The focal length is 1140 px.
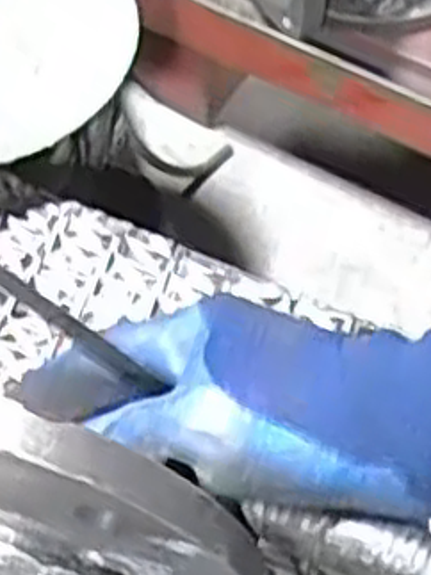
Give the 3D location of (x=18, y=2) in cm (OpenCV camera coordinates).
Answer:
(-10.1, -14.6, 57.9)

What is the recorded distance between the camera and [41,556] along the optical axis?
333 mm

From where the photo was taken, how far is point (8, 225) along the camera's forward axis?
55.6 centimetres

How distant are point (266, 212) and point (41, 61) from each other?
10.78 inches

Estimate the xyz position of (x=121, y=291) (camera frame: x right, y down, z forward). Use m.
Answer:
(-0.044, 0.001, 0.537)

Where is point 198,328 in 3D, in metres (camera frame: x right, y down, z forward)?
(-0.005, 0.012, 0.350)

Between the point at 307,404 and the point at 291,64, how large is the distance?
1.372 ft

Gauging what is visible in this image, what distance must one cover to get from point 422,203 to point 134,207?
0.235 m

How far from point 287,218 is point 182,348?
0.452 m

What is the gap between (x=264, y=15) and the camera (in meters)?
0.726

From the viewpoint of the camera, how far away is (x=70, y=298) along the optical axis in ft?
1.761

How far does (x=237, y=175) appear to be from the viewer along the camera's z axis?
808mm

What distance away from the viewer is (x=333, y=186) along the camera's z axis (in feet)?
2.640

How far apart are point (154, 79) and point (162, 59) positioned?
32 mm

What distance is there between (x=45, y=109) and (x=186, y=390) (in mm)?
257

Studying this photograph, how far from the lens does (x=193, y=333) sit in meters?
0.351

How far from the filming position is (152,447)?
323 millimetres

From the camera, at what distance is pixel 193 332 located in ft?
1.152
